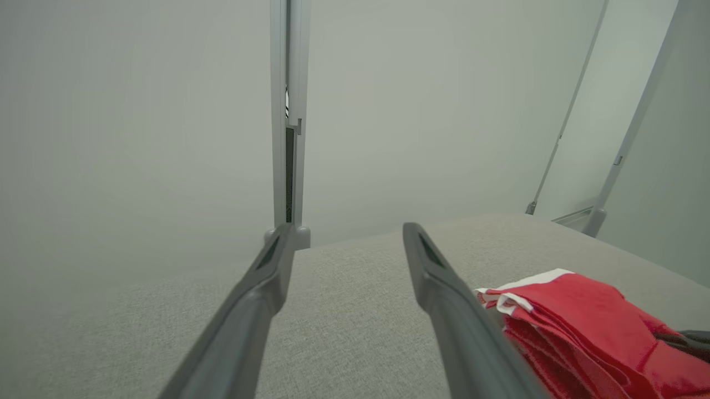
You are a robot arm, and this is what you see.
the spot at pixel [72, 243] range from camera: 48.1 cm.
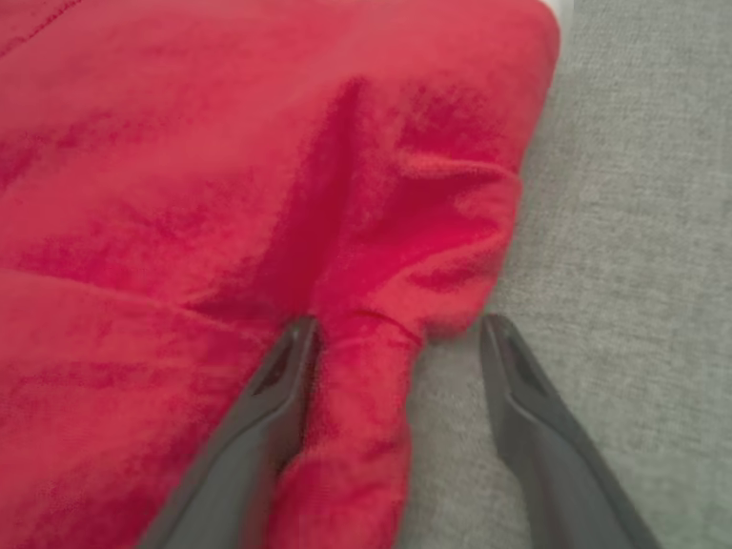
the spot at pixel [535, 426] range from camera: 7.4 cm.
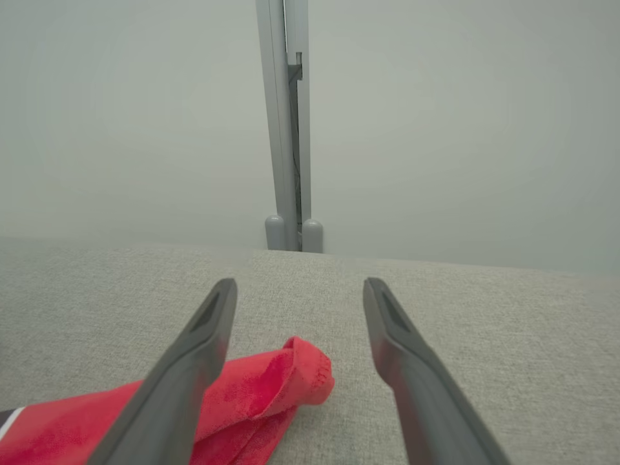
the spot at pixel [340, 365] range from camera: 17.5 cm.
